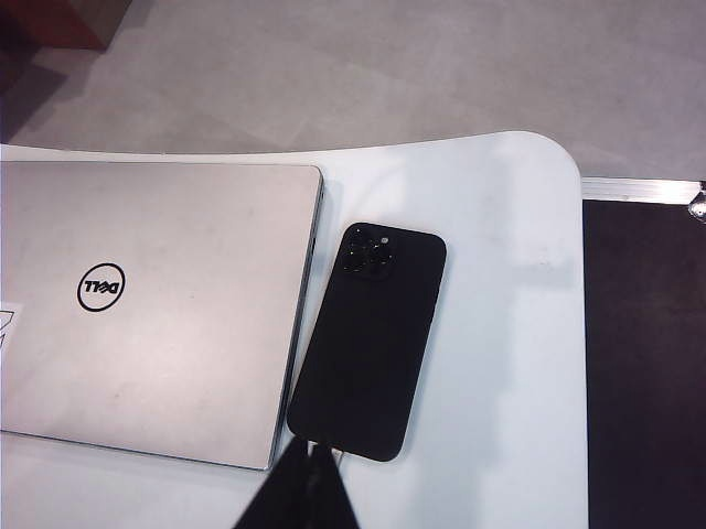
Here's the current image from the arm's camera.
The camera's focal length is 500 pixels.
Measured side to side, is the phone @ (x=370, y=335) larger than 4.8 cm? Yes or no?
Yes
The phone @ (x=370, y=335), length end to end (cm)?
Around 16.4 cm
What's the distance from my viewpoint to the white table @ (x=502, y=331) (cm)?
Around 34.9 cm
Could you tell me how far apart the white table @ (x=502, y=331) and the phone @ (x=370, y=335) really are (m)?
Around 0.092 m
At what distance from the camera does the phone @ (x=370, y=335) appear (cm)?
Around 34.6 cm
